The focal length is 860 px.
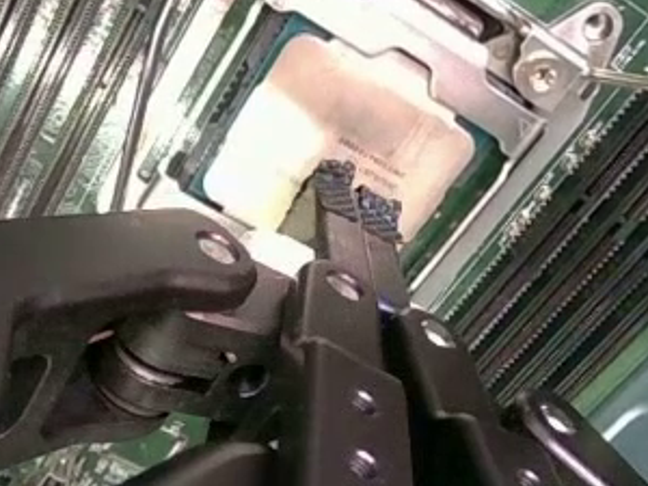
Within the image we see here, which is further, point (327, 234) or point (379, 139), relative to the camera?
point (379, 139)

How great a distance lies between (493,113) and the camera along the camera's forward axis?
16.6 centimetres

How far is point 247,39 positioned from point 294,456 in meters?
0.103

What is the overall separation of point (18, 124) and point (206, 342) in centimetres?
8.5

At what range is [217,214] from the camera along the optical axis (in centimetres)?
17.6

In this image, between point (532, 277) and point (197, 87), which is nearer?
point (197, 87)

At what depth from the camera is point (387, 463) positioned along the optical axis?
0.084m

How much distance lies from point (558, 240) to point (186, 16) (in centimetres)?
9.0

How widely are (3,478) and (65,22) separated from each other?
0.123 metres

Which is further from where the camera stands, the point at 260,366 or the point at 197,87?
the point at 197,87

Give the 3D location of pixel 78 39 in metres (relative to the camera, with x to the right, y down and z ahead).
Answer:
(-0.046, -0.038, 0.162)

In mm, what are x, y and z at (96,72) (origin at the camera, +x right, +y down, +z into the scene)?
(-44, -33, 165)

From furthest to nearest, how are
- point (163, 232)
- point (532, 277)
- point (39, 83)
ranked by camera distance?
1. point (532, 277)
2. point (39, 83)
3. point (163, 232)

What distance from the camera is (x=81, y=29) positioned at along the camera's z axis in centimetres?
16.1

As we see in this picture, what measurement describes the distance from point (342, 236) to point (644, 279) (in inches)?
3.35

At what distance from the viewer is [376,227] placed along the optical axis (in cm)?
15.3

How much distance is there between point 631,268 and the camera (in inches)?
7.44

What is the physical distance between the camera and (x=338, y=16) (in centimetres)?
15.7

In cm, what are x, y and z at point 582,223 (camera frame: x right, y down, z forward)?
(5.4, -0.4, 18.4)

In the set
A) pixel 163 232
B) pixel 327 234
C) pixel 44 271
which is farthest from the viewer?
pixel 327 234

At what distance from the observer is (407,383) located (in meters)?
0.114

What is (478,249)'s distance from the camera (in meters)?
0.187

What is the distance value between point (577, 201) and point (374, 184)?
0.140 feet
